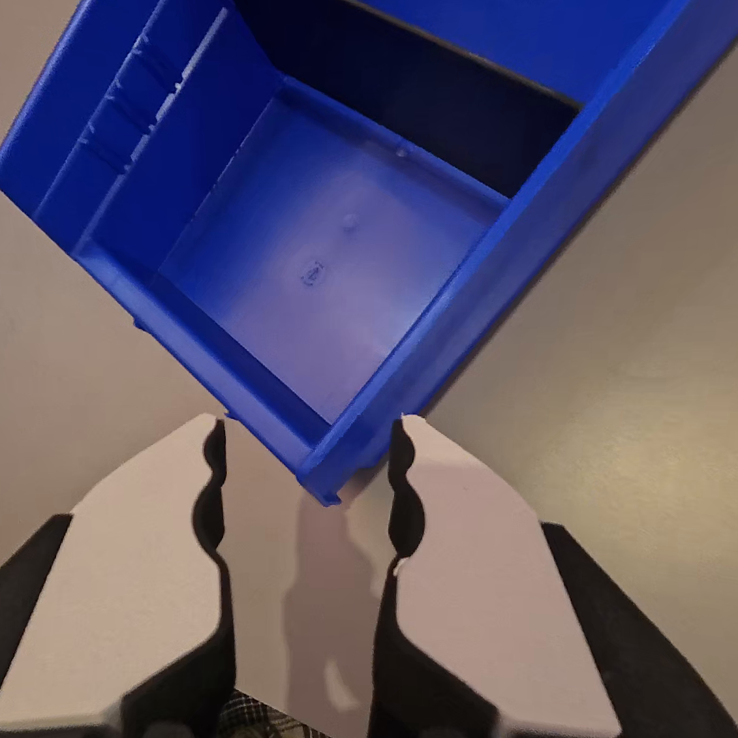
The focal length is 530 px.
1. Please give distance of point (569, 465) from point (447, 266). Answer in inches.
4.3 inches or so.
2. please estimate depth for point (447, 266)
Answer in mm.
270 millimetres, roughly.
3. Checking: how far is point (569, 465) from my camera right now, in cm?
Depth: 23.1 centimetres.
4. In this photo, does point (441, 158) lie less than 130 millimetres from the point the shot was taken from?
No
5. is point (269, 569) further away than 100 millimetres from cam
Yes
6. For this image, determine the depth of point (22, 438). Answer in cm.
Roughly 33.3 centimetres from the viewpoint.
